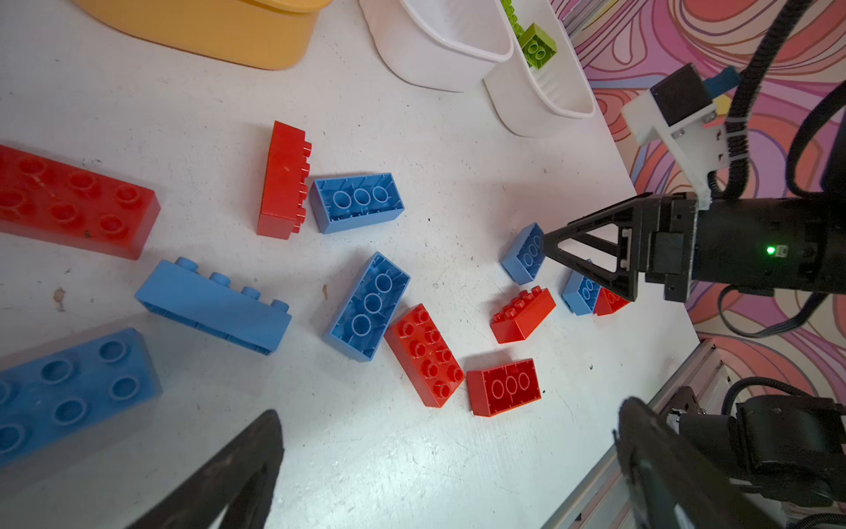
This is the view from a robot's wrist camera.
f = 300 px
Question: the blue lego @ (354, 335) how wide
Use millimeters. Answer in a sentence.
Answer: The true width of the blue lego @ (354, 335) is 33 millimetres.

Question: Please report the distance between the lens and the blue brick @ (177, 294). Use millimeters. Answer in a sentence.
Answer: The z-distance from the camera to the blue brick @ (177, 294) is 139 millimetres.

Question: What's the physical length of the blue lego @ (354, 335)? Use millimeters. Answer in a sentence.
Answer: Tip to tip, the blue lego @ (354, 335) measures about 67 millimetres.

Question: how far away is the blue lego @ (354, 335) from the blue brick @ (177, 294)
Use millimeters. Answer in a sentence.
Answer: The blue brick @ (177, 294) and the blue lego @ (354, 335) are 93 millimetres apart.

